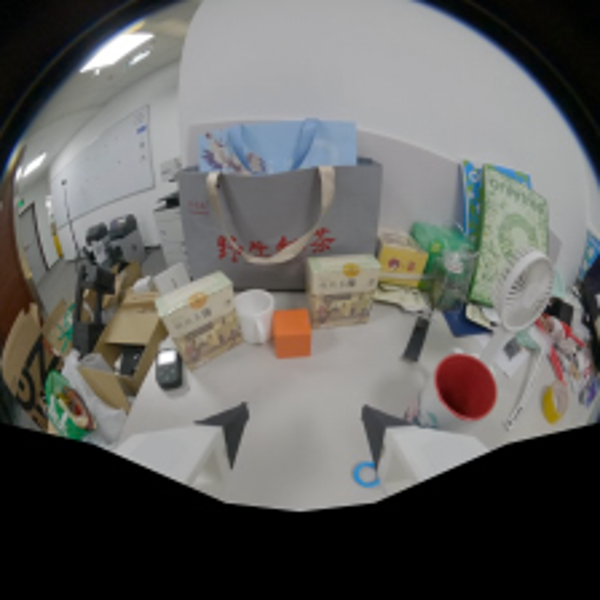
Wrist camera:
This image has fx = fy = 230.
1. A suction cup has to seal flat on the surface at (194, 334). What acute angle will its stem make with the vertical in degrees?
about 88°
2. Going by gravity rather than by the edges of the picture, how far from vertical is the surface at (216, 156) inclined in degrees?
about 2°
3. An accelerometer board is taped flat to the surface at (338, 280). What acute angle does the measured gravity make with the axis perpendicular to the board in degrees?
about 88°
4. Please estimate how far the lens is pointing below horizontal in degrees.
about 37°
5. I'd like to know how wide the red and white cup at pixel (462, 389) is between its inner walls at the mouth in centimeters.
about 7.6 centimeters
